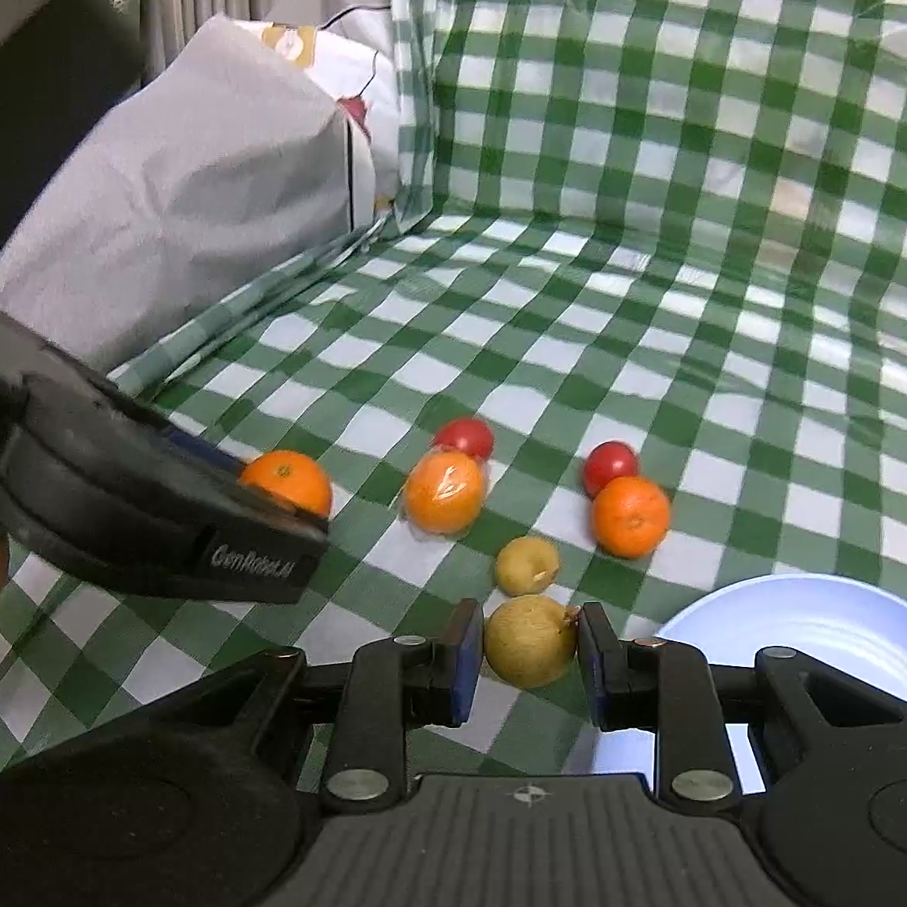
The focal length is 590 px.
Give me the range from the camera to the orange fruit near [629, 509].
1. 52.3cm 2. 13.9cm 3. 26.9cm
3
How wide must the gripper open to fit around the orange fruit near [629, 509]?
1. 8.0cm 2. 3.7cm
2
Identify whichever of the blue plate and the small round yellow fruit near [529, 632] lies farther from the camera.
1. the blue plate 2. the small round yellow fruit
1
